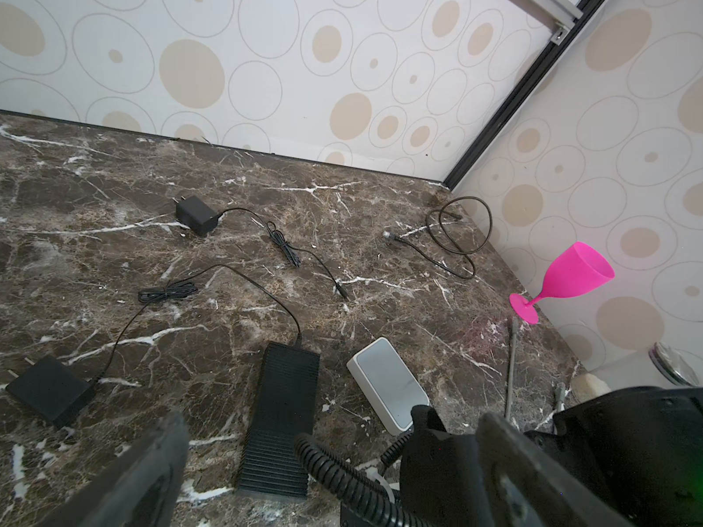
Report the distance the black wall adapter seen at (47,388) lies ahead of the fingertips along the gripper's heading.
12 centimeters
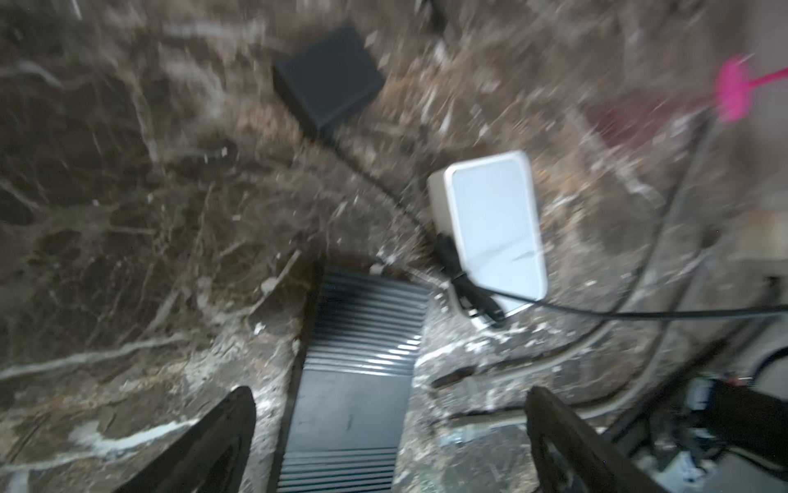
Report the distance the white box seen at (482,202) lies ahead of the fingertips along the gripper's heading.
12 centimeters
